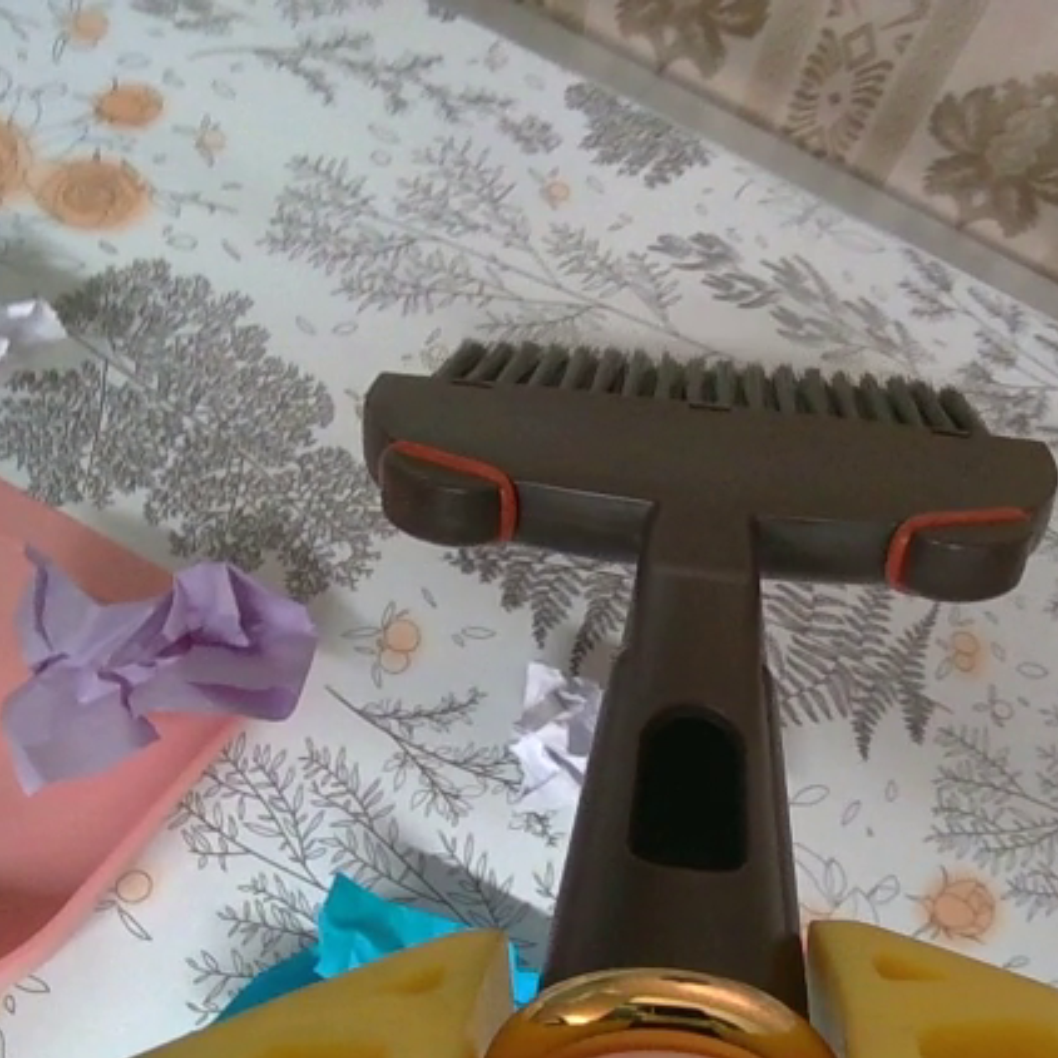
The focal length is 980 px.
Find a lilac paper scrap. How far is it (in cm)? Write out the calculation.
Location: (154, 665)
Opposite edges: (30, 673), (303, 684)
Apparent span = sqrt((303 - 30)**2 + (684 - 673)**2) = 273 px
Real span ~ 7.1 cm
Depth = focal length * real span / apparent span = 980 * 7.1 / 273 = 25.5 cm
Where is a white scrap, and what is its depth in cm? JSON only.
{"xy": [560, 728], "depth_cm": 24.9}
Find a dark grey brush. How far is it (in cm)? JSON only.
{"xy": [705, 477], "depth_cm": 18.8}
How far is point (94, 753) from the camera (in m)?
0.25
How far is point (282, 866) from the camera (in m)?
0.26
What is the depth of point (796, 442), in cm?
20.4
